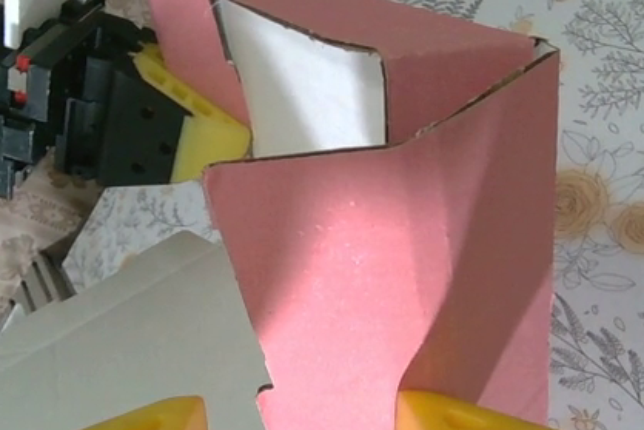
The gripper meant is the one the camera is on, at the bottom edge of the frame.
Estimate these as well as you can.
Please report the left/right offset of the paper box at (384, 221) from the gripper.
I'd say 0.010 metres right.
